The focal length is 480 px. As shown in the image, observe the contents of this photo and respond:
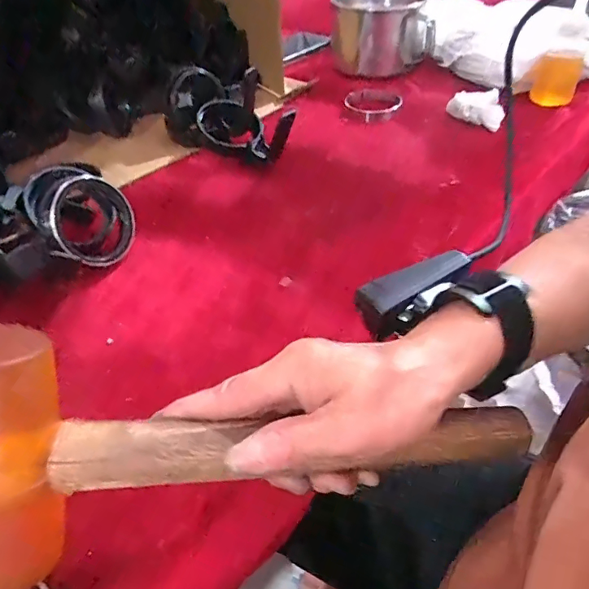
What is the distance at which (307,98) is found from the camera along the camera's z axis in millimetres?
684

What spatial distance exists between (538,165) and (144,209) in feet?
1.836

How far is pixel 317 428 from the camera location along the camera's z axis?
20.3cm

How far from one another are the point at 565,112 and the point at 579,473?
0.586 m

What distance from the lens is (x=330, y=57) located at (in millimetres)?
767

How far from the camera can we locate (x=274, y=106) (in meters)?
0.668

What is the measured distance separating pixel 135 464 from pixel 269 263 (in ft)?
1.431

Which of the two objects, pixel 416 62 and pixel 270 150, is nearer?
pixel 270 150

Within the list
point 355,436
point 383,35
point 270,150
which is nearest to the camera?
point 355,436

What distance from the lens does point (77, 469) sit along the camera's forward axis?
19.5 centimetres

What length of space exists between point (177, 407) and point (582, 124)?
27.02 inches

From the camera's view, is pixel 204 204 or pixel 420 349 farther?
pixel 204 204

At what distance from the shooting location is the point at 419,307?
27.8 centimetres

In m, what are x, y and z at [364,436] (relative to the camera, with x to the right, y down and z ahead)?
(0.029, 0.061, 0.200)

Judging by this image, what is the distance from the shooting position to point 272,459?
0.207 metres

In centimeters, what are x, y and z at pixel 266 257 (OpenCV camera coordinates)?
(-3.5, -4.5, 61.8)

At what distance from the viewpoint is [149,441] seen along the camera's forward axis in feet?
0.678

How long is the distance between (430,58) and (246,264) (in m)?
0.400

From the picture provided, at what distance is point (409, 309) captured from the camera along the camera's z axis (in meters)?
0.284

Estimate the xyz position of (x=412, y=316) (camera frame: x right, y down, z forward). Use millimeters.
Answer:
(70, 14, 284)

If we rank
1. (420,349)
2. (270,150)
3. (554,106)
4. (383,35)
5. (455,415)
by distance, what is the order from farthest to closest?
(383,35), (554,106), (270,150), (455,415), (420,349)

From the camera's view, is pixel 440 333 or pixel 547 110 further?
pixel 547 110

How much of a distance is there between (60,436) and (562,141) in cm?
72.8
